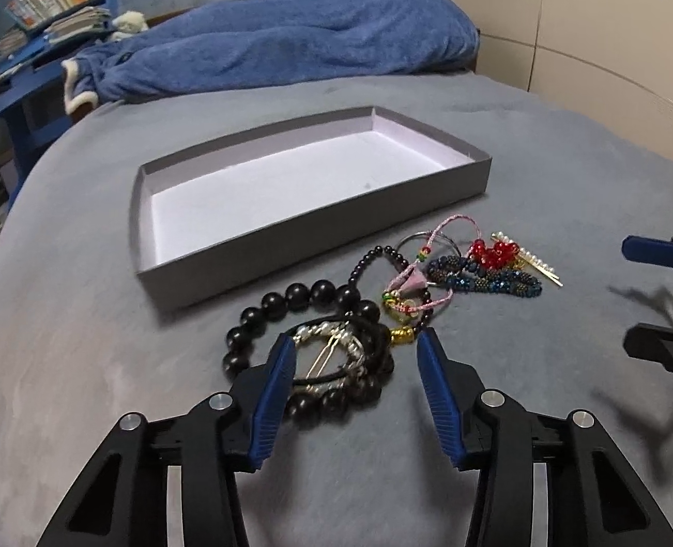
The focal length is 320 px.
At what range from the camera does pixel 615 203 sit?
27.3 cm

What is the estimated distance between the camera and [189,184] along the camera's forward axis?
0.298 metres

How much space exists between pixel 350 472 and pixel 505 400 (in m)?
0.075

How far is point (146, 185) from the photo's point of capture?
27.7 centimetres

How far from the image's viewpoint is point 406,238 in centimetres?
22.3

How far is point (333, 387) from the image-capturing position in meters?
0.135

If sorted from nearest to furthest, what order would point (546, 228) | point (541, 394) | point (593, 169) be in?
point (541, 394) < point (546, 228) < point (593, 169)

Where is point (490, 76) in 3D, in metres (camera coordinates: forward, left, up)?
(1.395, -0.859, 1.116)

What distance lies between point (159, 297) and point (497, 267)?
8.38 inches

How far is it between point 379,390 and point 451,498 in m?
0.060

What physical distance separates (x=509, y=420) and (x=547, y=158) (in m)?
0.432

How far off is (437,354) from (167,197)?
0.966 feet

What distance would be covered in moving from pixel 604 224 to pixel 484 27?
5.775 feet

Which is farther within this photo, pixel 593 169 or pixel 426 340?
pixel 593 169

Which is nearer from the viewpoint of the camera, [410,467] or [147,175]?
[410,467]

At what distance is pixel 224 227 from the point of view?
0.789ft

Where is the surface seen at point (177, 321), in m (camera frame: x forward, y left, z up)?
(0.174, 0.096, -0.030)

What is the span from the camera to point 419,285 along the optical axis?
180mm

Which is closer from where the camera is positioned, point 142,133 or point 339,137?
point 339,137

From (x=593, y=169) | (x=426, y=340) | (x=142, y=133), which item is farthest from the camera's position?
(x=142, y=133)

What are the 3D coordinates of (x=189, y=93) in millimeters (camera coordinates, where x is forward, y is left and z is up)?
(749, 439, 515)

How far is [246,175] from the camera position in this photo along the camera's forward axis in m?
0.305

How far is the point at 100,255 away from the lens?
223 mm
